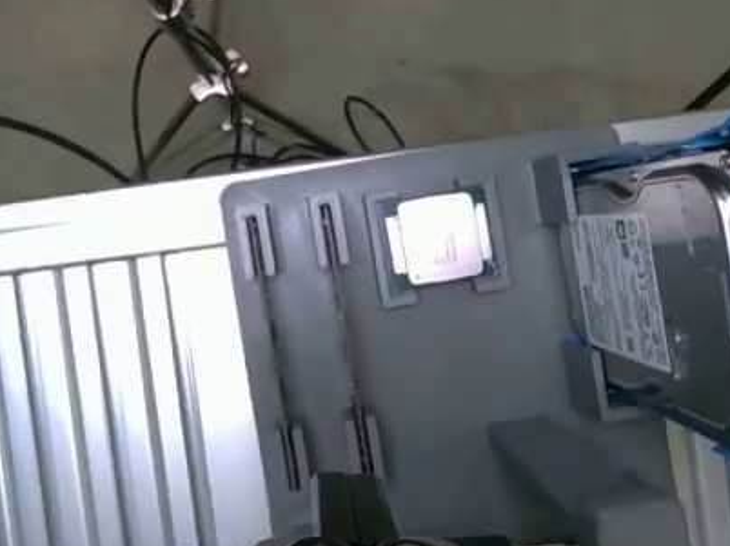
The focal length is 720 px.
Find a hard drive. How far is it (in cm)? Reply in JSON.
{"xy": [681, 300], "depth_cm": 25.2}
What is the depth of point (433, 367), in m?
0.365
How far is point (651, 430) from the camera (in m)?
0.365
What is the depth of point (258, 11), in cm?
122.3
